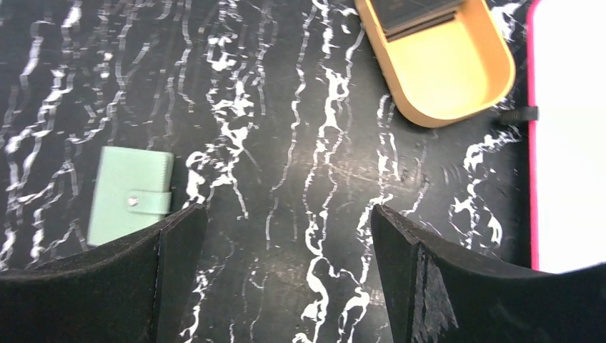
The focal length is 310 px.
- Is the tan tray at <446, 64> on the left or right of the gripper as seen in the photo?
- Right.
- How far left or right of the fingertips is the pink-edged whiteboard at <567, 32> in centimeters?
- Right by 24.6 centimetres.
